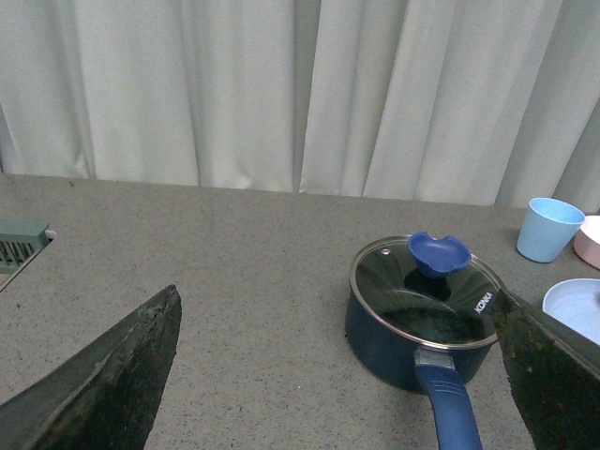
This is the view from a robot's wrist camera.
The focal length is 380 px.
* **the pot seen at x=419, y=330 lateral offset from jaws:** right: 10.4 cm
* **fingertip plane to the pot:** 17.9 cm
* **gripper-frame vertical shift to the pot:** down: 19.1 cm
